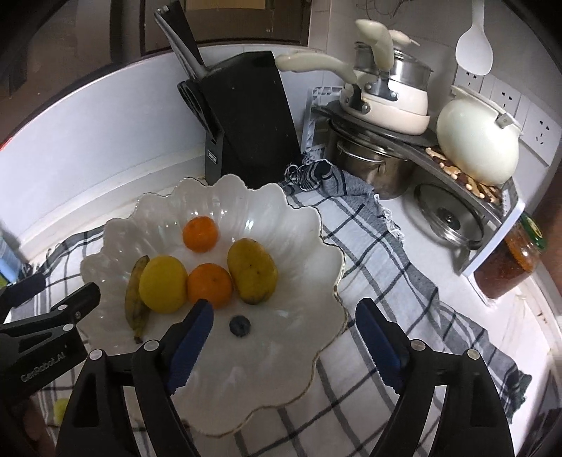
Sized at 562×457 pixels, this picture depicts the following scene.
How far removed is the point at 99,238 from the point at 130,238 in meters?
0.125

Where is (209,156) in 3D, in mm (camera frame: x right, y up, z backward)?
(-123, 140, -321)

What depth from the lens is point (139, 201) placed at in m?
0.237

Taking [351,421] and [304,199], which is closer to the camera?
[351,421]

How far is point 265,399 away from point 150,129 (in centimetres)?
40.9

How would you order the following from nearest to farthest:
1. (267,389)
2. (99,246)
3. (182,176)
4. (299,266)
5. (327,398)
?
(267,389) < (327,398) < (299,266) < (99,246) < (182,176)

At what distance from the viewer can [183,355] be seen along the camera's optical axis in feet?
0.235

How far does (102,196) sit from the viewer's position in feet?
0.958

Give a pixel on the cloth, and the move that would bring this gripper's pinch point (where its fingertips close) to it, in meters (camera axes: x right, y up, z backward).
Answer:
(369, 253), offset (0.115, 0.021, -0.151)

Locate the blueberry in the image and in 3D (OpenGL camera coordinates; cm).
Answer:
[240, 326], at (-4.3, -8.3, -19.8)

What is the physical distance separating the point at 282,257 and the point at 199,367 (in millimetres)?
153

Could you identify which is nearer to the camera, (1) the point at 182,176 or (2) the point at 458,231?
(2) the point at 458,231

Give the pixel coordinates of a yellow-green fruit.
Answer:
[60,410]

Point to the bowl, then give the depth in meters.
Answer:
(211, 197), 0.271 meters

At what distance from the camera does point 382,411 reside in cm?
15.6

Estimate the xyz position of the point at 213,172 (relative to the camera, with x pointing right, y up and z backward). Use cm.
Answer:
(-11.5, 11.3, -32.9)

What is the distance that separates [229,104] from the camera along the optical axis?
9.09 inches

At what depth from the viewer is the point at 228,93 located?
218mm

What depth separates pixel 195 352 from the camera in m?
0.083

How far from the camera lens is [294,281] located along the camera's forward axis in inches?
9.18

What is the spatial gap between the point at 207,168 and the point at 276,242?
0.668 feet
